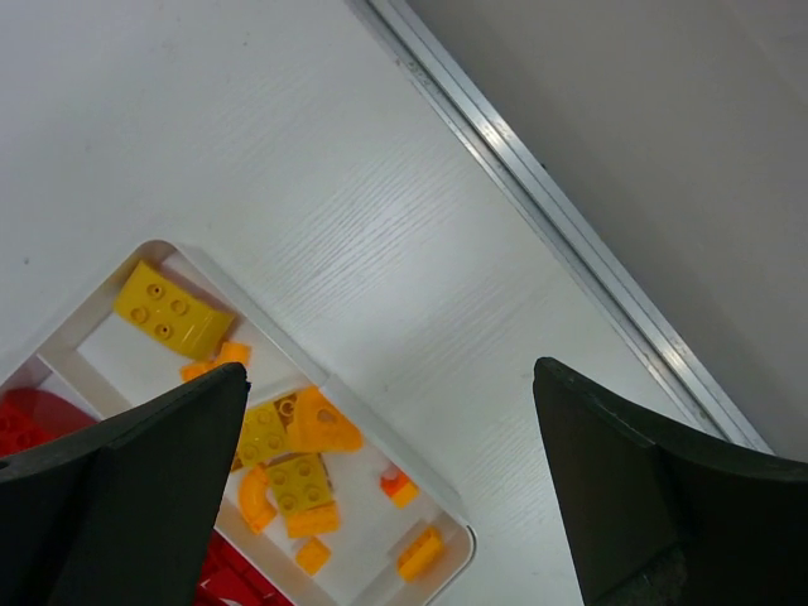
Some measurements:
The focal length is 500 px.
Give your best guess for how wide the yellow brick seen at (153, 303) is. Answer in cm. I'd put it at 3.1cm.
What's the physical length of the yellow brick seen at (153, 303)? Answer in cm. 6.0cm end to end.
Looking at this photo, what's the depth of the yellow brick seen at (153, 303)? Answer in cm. 27.6cm.
